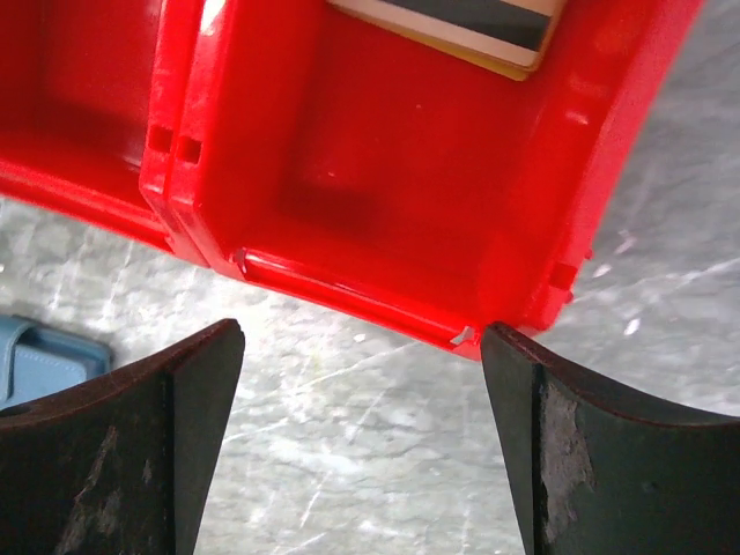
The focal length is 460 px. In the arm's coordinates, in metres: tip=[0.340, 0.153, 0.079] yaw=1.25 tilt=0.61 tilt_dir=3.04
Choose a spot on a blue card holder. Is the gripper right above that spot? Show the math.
Blue card holder: at (44, 361)
Going straight down, the gripper lands at: (376, 308)
Error right in the image ≈ -0.181 m
Error up in the image ≈ -0.053 m
Image right, in the arm's axes = (cos(yaw), sin(yaw)) = (cos(1.25), sin(1.25)) = (0.315, 0.949)
Image up, in the arm's axes = (-sin(yaw), cos(yaw)) = (-0.949, 0.315)
Move = error right × image right + error up × image up = -0.181 × (0.315, 0.949) + (-0.053) × (-0.949, 0.315) = (-0.007, -0.188) m
Goal = tip + move = (0.340, 0.153) + (-0.007, -0.188) = (0.333, -0.035) m
Length of the move = √((-0.007)² + (-0.188)²) = 0.188 m
Lined up (within 0.02 m)? 0.188 ≥ 0.02, so no
